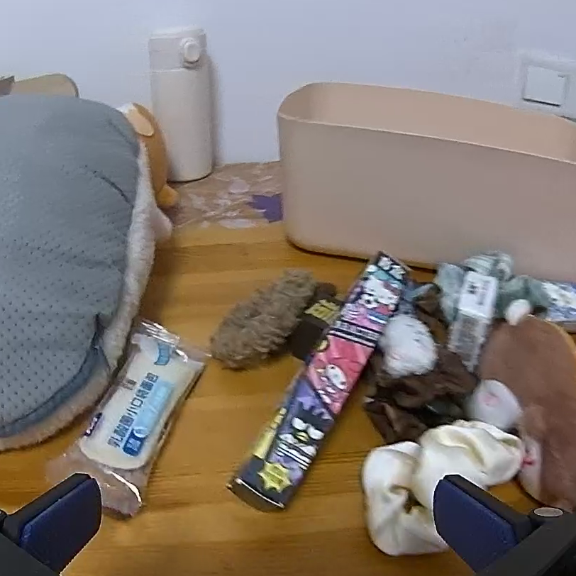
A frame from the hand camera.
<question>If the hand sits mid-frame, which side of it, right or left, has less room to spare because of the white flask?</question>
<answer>Left.</answer>
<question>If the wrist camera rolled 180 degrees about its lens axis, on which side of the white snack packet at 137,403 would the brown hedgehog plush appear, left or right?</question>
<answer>Left.</answer>
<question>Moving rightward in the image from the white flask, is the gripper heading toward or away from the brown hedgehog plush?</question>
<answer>Toward.</answer>
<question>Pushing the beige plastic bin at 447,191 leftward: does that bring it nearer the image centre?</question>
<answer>Yes.</answer>
